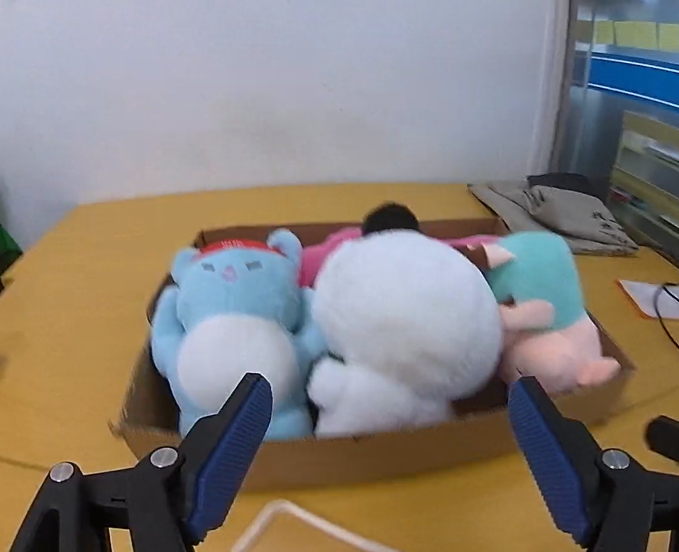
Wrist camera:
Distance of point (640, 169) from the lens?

731 millimetres.

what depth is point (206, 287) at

320 millimetres.

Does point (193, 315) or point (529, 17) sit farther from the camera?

Point (529, 17).

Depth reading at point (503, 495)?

274 millimetres.

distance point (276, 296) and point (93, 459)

257 millimetres.

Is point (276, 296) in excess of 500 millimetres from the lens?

No.

